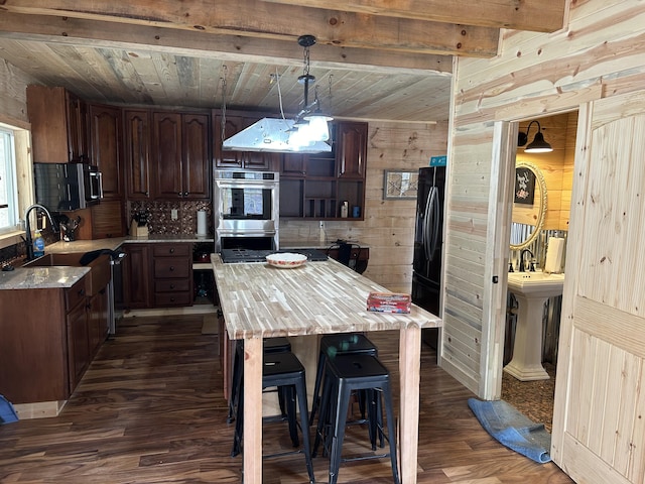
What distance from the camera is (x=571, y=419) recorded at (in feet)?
7.73

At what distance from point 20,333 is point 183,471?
1342 millimetres

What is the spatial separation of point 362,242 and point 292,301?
3.78 m

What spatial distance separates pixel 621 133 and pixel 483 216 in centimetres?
117

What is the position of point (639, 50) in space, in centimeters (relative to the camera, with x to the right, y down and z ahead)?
(137, -83, 200)

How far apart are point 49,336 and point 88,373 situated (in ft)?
2.64

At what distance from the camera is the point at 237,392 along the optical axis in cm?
264

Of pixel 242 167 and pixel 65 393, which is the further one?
pixel 242 167

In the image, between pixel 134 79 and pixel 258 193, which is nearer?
pixel 134 79

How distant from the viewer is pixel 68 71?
12.4 feet

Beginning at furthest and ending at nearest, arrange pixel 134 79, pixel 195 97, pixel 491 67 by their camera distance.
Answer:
pixel 195 97
pixel 134 79
pixel 491 67

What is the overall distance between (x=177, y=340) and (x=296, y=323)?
2665 millimetres

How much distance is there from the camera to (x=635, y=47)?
2.02m

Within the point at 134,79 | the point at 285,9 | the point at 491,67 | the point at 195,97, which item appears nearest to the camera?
the point at 285,9

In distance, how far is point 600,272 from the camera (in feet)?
7.16

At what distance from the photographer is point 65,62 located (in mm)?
3498

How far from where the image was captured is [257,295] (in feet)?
8.26

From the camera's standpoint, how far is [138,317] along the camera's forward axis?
16.4ft

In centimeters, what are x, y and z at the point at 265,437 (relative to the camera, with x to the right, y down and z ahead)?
(-33, 114, 270)

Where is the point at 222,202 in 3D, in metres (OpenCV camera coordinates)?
(-1.09, -0.43, 5.03)

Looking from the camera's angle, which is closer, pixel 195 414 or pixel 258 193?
pixel 195 414

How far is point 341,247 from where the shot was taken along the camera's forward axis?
521 centimetres

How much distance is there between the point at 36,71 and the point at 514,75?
12.0ft
